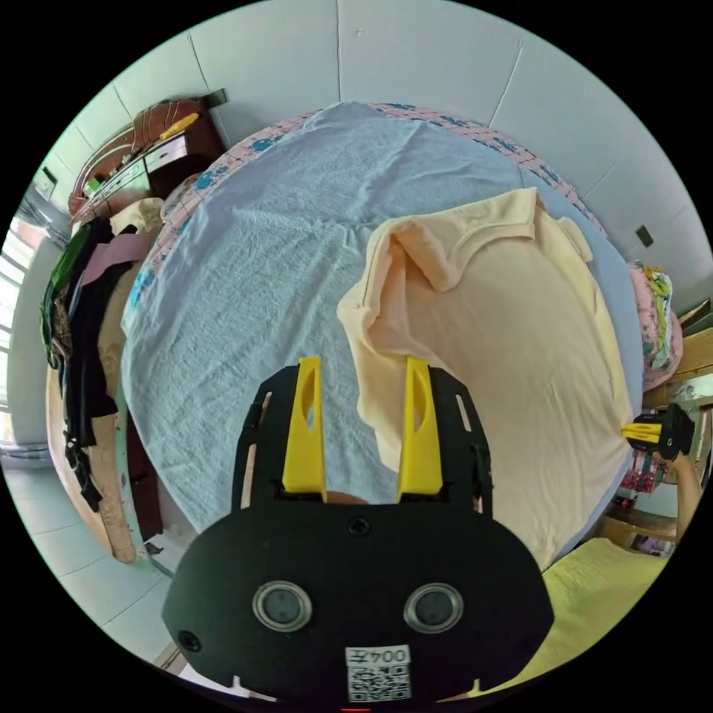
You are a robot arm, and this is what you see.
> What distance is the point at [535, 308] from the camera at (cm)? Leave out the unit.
30.3
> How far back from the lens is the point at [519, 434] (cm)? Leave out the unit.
27.1
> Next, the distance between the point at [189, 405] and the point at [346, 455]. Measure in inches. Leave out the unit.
10.4
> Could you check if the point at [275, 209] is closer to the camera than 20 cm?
No
